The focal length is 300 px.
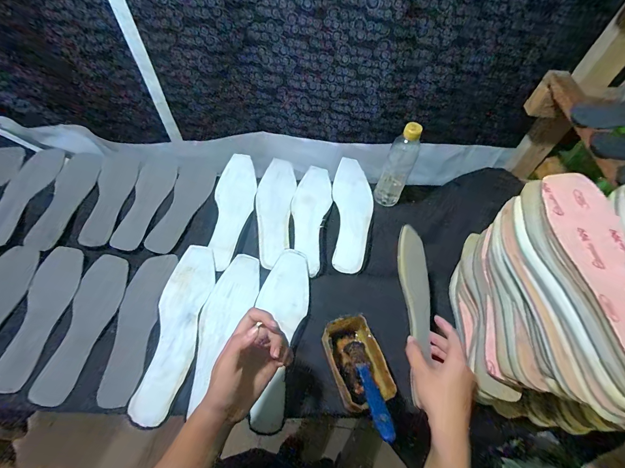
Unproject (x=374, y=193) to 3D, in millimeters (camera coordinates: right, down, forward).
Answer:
(137, -90, 673)

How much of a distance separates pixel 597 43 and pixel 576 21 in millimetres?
60

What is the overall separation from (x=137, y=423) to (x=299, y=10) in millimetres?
751

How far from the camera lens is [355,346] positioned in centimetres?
48.9

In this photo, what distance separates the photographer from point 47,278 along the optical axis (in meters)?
0.54

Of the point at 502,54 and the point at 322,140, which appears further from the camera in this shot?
the point at 322,140

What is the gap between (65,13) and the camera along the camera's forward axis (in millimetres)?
563

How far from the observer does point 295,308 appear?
519 mm

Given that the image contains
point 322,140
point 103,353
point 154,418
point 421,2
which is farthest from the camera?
point 322,140

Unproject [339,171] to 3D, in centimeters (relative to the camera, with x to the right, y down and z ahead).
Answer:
(6.2, -14.4, 69.8)

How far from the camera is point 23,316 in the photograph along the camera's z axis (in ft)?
1.73

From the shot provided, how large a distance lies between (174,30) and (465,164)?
0.80 metres

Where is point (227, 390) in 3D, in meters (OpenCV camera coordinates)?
(-0.088, 0.164, 0.316)

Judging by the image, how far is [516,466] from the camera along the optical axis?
24.33 inches

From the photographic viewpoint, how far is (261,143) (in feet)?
2.55

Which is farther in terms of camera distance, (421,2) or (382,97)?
(382,97)

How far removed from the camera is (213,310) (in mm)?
520

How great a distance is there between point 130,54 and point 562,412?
0.95 m

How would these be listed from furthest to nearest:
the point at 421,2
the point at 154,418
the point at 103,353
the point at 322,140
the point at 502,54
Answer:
the point at 322,140 > the point at 502,54 > the point at 421,2 > the point at 103,353 > the point at 154,418

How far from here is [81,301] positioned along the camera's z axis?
532 mm

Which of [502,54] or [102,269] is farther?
[502,54]

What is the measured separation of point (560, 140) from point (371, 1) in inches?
21.47

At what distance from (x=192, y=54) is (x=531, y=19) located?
0.67m
